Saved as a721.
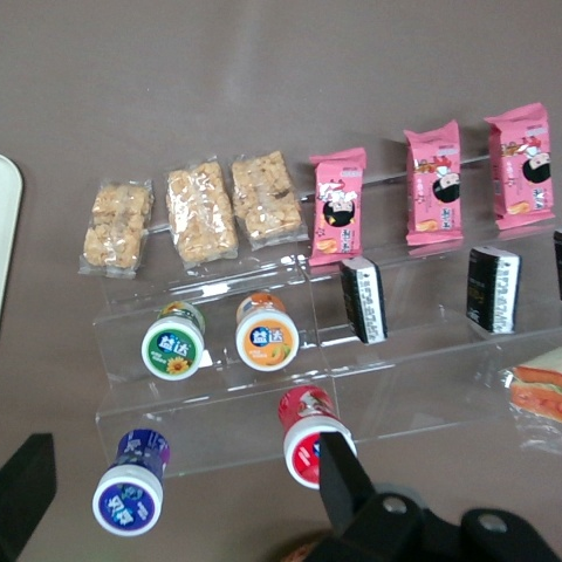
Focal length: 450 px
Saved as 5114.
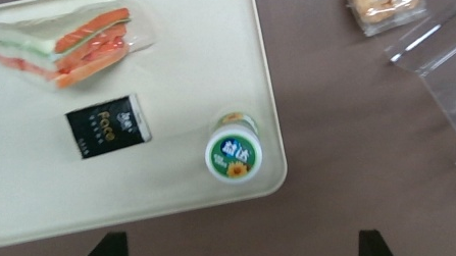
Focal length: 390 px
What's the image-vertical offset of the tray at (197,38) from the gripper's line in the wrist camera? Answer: 8.4 cm up.
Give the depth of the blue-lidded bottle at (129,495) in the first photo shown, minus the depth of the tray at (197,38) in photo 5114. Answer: -7.7 cm.
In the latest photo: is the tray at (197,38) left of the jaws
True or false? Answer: True.
